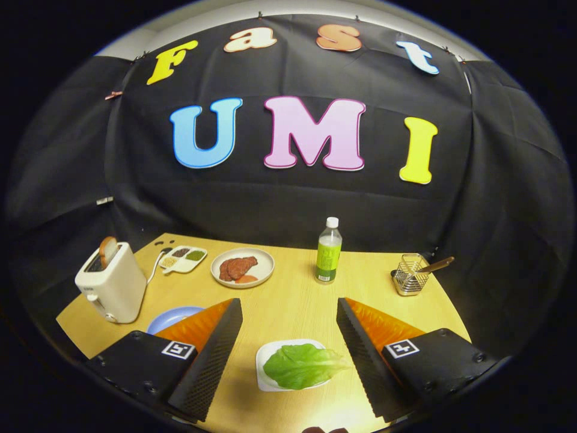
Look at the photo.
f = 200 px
State how much farther from the camera the small divided dish at (x=183, y=258) is than the blue plate at (x=170, y=317). Measure in m. Just the number.
0.277

Give the 3D distance separating the small divided dish at (x=183, y=258) and the blue plate at (x=170, y=317). Measure in m. Just the number.
0.310

What distance separates the wooden table at (x=288, y=300) from the camera, in m? Just the number.
0.464

What's the 3D distance the point at (x=328, y=274) to the green bottle at (x=328, y=251), in m? Just the number.
0.084

How far from the wooden table at (x=288, y=300) is the point at (x=290, y=132), in m? Just the number.
0.624

